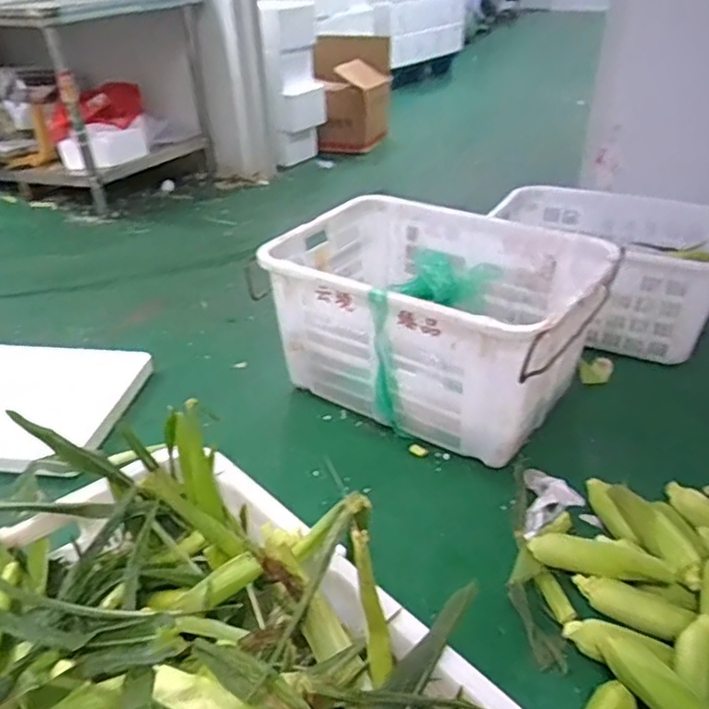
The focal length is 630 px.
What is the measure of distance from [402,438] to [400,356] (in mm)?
212

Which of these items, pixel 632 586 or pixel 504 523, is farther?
pixel 504 523

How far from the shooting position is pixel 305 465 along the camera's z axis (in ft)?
4.404

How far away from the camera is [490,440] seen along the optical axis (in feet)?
4.295

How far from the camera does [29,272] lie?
6.736 feet

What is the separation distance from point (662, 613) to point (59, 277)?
192.1 centimetres

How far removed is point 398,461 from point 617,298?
0.705 m

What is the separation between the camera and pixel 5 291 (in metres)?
1.999

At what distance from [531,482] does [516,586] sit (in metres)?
0.266

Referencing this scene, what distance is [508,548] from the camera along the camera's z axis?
1130 millimetres

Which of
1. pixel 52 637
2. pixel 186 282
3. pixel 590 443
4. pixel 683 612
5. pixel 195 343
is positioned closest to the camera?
pixel 52 637

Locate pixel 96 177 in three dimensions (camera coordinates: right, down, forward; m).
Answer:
(-1.063, -0.723, 2.652)

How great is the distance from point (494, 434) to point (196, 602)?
0.794 m

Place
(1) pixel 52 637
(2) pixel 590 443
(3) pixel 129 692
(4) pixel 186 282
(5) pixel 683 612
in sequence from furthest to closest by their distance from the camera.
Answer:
(4) pixel 186 282 > (2) pixel 590 443 > (5) pixel 683 612 > (1) pixel 52 637 > (3) pixel 129 692

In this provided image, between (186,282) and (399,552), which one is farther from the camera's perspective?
(186,282)

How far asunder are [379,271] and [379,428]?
0.502 m

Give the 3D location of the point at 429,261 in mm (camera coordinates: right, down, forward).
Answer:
(186, -231, 1637)

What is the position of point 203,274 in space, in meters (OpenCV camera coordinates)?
(-0.509, -0.267, 2.150)

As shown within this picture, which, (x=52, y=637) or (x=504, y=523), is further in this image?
(x=504, y=523)

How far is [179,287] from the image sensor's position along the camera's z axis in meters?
2.087

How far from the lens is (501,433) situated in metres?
1.282

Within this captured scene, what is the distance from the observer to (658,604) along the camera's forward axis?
97.7 centimetres

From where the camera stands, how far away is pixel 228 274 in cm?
212.7
